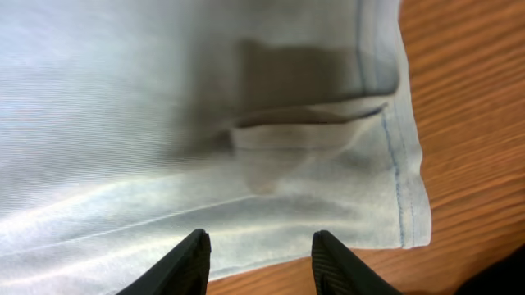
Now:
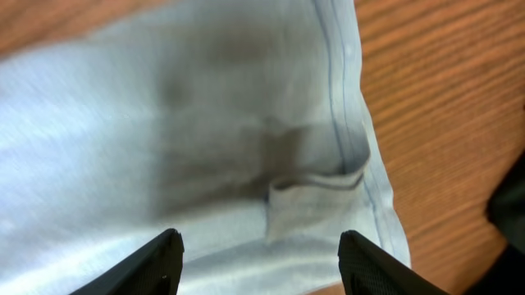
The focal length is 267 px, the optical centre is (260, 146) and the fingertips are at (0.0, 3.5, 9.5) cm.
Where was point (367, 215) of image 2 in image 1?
[387, 180]
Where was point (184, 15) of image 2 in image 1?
out of view
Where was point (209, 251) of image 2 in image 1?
[208, 204]
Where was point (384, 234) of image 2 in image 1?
[404, 203]
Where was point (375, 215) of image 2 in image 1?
[397, 180]
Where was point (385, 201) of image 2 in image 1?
[411, 165]
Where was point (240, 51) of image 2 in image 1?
out of view
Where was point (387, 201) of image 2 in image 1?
[413, 166]
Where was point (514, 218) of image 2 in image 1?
out of view
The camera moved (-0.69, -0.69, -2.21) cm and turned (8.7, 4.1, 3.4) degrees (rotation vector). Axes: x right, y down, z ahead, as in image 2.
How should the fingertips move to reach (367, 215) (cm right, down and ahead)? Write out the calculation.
Same point in image 1: (387, 180)
Lens distortion: small
Without the rotation = (387, 180) rotated by (-8.7, -4.1, -3.4) degrees = (371, 213)
Shift in x = 371 - 367 = 4 px, too small to triangulate
Depth by eye ≈ 16.9 cm
Right of the camera = (x - centre x) × depth / focal length = (367 - 260) × 16.9 / 267 = 6.8 cm
Down from the camera = (y - centre y) × depth / focal length = (215 - 146) × 16.9 / 267 = 4.4 cm
Offset = (right, down, depth) - fingertips = (6.8, 4.4, 16.9) - (0.0, 3.5, 9.5) = (6.8, 0.9, 7.4) cm
Is that point where the fingertips would close? no
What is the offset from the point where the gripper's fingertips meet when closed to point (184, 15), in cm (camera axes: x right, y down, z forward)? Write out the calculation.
Same point in image 1: out of view, so can't triangulate
Depth by eye ≈ 12.1 cm
Right of the camera = (x - centre x) × depth / focal length = (184 - 260) × 12.1 / 267 = -3.4 cm
Down from the camera = (y - centre y) × depth / focal length = (15 - 146) × 12.1 / 267 = -5.9 cm
Offset = (right, down, depth) - fingertips = (-3.4, -5.9, 12.1) - (0.0, 3.5, 9.5) = (-3.4, -9.4, 2.6) cm
Is that point where the fingertips would close? no
